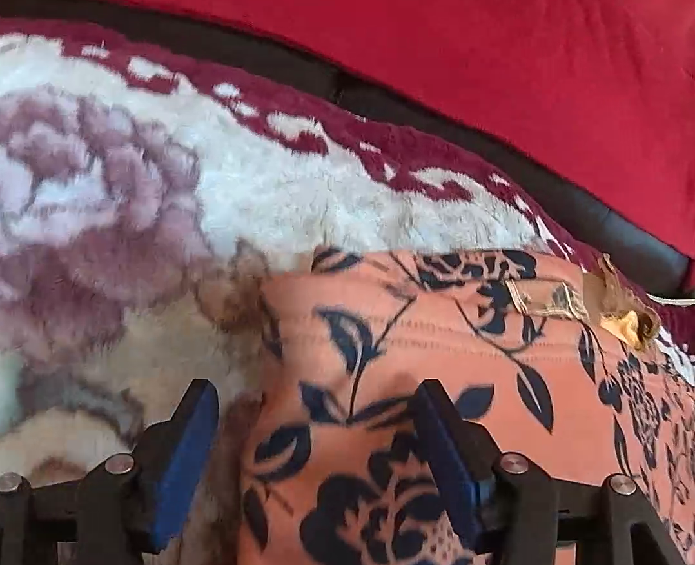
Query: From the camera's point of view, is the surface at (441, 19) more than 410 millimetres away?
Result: no
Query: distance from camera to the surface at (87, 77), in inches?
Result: roughly 6.2 inches
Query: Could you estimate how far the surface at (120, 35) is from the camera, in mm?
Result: roughly 213 millimetres
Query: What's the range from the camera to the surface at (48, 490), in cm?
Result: roughly 6.0 centimetres
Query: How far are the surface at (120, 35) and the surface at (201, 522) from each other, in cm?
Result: roughly 30.6 centimetres
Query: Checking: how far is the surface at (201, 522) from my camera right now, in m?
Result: roughly 0.105 metres
